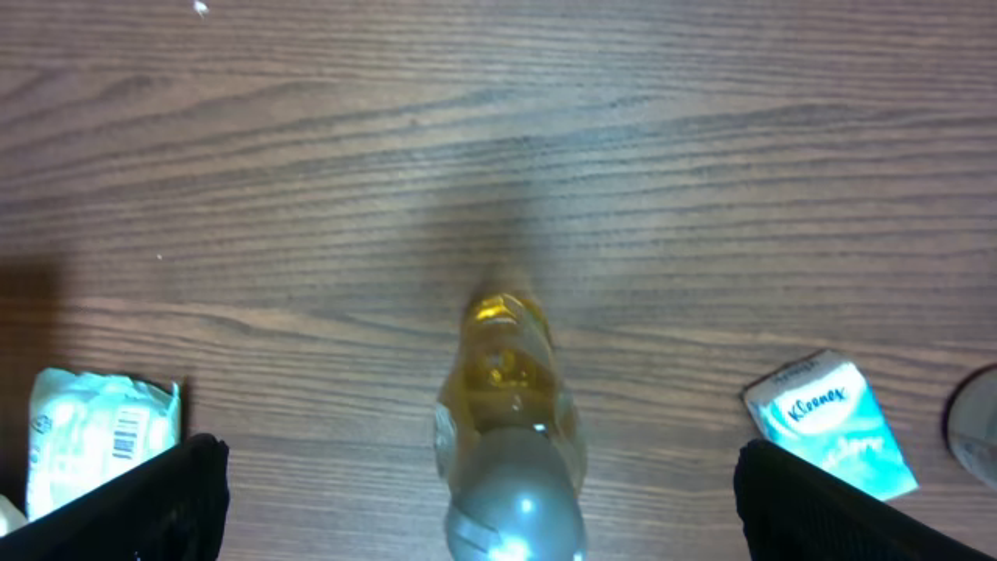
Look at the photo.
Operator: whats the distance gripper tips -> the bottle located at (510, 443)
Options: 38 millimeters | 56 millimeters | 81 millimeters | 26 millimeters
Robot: 26 millimeters
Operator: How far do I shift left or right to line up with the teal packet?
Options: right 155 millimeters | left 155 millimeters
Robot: right 155 millimeters
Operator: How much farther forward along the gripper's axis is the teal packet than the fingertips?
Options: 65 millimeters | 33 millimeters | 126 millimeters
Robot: 126 millimeters
